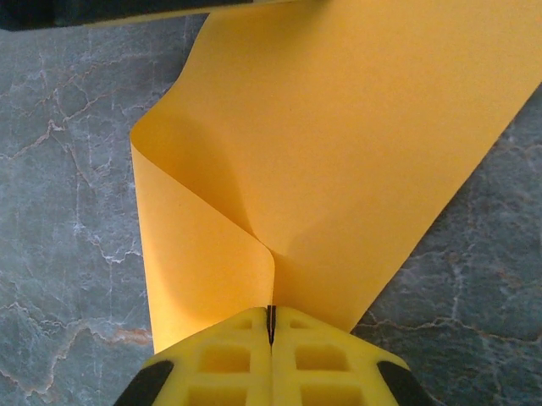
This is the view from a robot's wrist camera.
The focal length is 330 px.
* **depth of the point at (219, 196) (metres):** 0.105
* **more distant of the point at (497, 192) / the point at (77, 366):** point at (77, 366)
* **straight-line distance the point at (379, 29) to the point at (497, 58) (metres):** 0.028
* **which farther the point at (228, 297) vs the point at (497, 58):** point at (228, 297)
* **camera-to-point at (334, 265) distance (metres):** 0.087
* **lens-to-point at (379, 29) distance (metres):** 0.083
